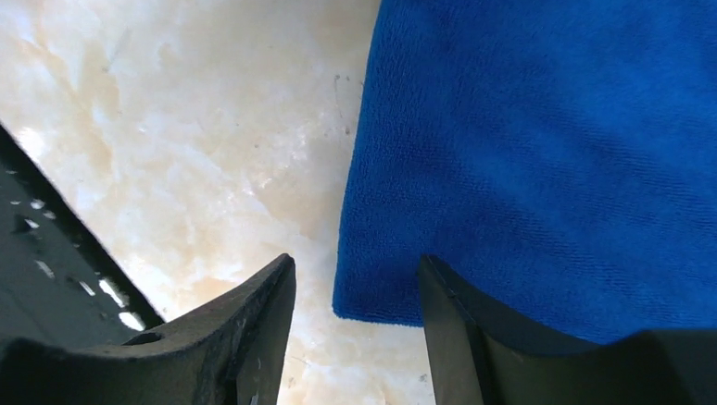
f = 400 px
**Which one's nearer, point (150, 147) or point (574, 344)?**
Point (574, 344).

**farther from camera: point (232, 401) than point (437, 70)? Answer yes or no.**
No.

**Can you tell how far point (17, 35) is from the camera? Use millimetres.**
~160 mm.

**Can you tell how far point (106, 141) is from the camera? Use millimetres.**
~168 mm.

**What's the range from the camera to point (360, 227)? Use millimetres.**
~154 mm.

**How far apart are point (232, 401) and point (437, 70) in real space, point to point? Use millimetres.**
~121 mm.

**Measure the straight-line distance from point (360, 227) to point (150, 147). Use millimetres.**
~94 mm.

